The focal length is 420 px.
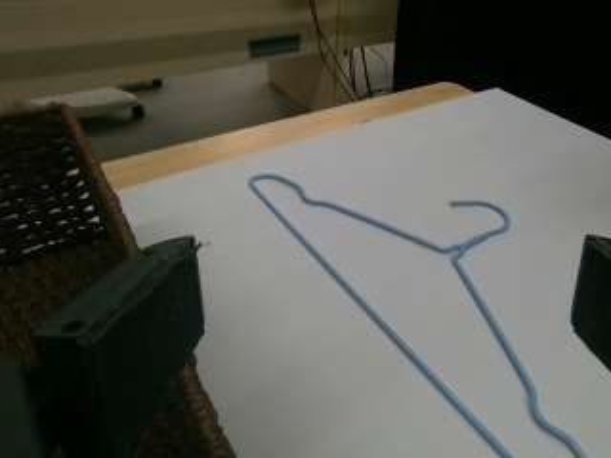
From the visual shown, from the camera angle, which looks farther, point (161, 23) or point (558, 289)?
point (161, 23)

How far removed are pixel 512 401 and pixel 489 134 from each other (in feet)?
1.270

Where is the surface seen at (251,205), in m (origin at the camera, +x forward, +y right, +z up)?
(0.414, -0.052, 0.023)

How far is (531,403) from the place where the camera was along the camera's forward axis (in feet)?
0.834

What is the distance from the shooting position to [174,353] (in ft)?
0.272

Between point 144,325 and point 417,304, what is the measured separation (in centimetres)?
27.6

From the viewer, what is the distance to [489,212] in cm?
40.9

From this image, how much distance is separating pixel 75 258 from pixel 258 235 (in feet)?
0.482

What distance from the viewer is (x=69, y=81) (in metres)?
1.280

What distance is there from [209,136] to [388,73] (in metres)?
0.957

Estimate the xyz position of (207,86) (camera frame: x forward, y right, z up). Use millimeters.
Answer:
(2094, -479, 702)

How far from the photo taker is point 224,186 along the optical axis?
1.438ft

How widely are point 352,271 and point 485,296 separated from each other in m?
0.111

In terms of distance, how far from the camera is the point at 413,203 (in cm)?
41.9

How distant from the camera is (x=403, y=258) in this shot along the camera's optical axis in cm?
35.8

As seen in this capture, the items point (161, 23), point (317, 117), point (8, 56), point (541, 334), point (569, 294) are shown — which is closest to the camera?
point (541, 334)

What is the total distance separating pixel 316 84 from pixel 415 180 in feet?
4.897

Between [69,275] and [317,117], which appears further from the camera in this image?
[317,117]

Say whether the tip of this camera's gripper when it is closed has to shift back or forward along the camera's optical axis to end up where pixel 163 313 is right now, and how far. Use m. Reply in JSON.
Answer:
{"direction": "back", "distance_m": 0.033}

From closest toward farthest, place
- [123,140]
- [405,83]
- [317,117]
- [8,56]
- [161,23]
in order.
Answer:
[317,117], [8,56], [161,23], [405,83], [123,140]

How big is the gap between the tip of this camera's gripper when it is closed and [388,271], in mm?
241

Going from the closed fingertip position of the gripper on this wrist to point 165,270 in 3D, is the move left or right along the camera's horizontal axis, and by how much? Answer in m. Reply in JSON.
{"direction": "left", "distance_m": 0.046}

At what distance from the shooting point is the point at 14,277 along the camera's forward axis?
33.4 cm

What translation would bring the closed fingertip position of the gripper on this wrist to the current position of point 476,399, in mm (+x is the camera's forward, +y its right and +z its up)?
(147, 91, -104)

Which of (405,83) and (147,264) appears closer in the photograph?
(147,264)

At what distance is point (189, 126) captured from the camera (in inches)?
69.81

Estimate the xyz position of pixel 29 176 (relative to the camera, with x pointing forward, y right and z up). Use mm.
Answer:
(322, -201, 39)
